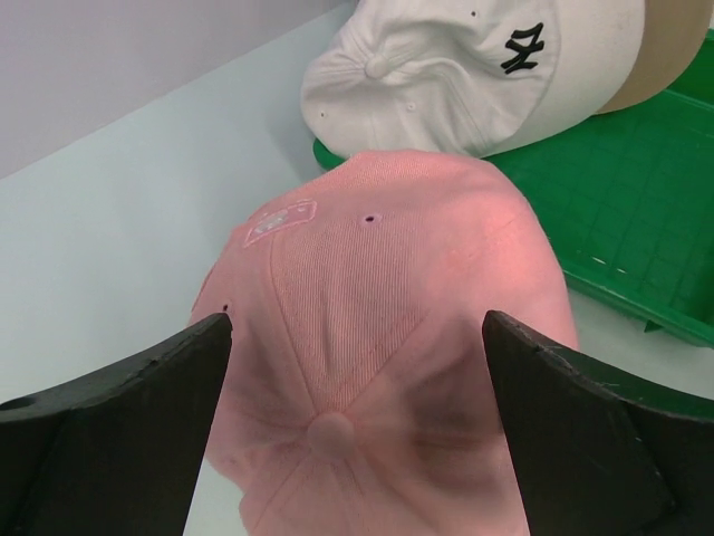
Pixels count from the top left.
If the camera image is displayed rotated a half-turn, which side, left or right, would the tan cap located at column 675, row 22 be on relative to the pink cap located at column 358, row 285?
left
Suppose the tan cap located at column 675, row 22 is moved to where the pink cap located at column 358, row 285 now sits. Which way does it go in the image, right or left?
left
